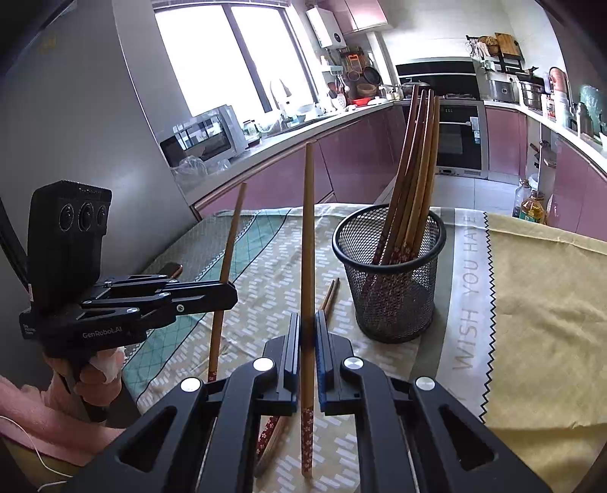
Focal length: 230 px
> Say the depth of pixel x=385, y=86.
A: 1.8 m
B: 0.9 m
A
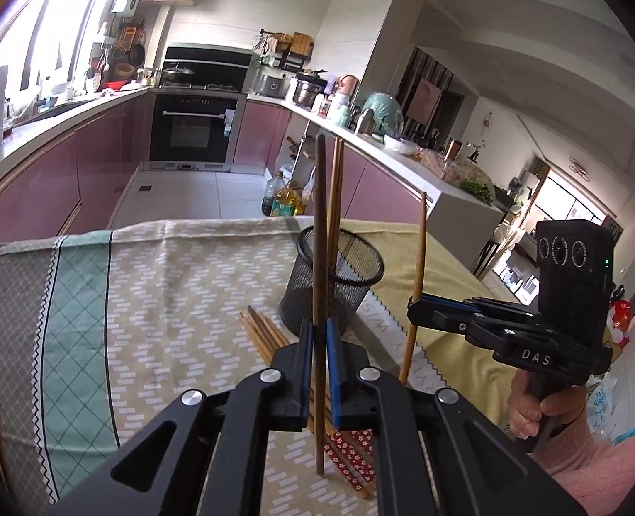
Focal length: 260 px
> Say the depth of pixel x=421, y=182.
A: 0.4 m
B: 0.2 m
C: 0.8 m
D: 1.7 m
C
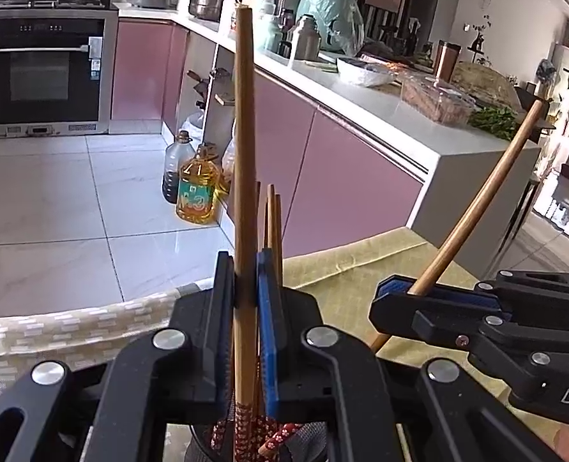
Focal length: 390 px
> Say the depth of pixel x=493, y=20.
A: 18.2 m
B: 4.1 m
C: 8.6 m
B
